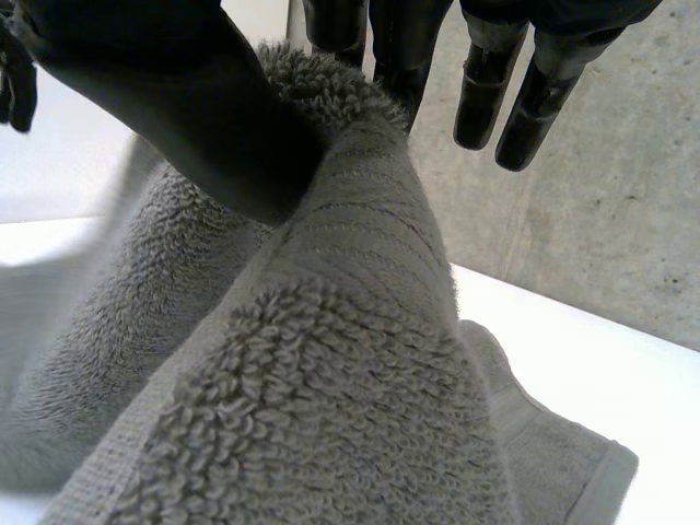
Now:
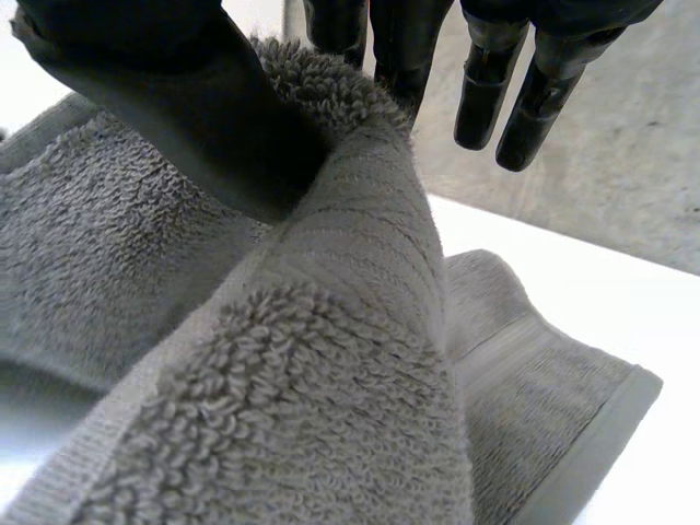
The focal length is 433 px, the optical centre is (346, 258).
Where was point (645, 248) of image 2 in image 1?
[628, 315]
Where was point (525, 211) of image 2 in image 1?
[512, 273]
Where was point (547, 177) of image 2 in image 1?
[533, 241]
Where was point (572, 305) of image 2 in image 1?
[557, 376]
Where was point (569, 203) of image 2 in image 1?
[554, 268]
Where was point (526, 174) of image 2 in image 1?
[514, 236]
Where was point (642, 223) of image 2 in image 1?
[624, 291]
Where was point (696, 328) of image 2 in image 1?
[677, 403]
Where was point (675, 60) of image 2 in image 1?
[649, 141]
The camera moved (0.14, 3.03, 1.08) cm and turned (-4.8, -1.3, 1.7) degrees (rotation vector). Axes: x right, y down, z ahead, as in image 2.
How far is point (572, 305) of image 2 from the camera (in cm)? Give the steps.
Match in image 1: (557, 376)
Lens distortion: small
With the camera's turn undone = (557, 376) rotated by (4.8, 1.3, -1.7) degrees = (568, 333)
Parallax in y = 333 - 305 = 28 px
Pixels from centre = 333 - 258 = 75 px
Depth = (focal length * move down - pixels from centre * move ahead) / parallax = (433 * 3.03 - 75 * 1.08) / 28 = (1311.99 - 81) / 28 = 1230.99 / 28 = 44.0 cm
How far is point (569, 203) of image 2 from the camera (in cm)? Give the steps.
Match in image 1: (554, 268)
Lens distortion: small
With the camera's turn undone = (554, 268) rotated by (4.8, 1.3, -1.7) degrees = (566, 225)
Parallax in y = 225 - 203 = 22 px
Pixels from centre = 225 - 258 = -33 px
Depth = (focal length * move down - pixels from centre * move ahead) / parallax = (433 * 3.03 - (-33) * 1.08) / 22 = (1311.99 - (-35.64)) / 22 = 1347.63 / 22 = 61.3 cm
